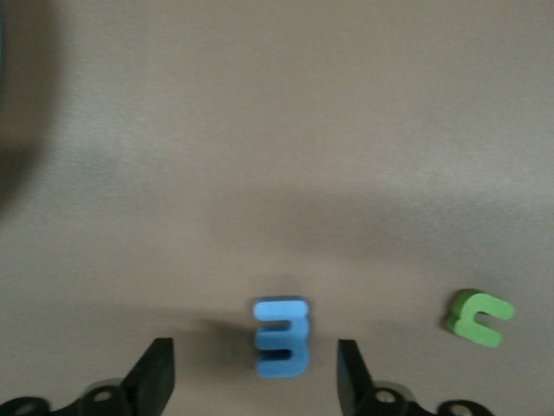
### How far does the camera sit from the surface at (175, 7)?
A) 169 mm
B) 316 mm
A

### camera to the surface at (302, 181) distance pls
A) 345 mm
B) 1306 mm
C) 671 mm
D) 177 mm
D

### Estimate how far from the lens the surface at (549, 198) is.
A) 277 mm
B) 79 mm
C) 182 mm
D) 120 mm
C

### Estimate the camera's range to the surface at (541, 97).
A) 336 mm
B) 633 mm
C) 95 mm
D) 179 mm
D

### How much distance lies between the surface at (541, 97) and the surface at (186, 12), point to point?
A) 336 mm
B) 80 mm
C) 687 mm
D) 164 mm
D

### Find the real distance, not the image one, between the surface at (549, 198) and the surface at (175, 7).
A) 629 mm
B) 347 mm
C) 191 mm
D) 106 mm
C

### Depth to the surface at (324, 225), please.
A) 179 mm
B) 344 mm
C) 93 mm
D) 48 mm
A

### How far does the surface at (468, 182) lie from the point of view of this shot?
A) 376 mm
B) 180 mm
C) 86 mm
B

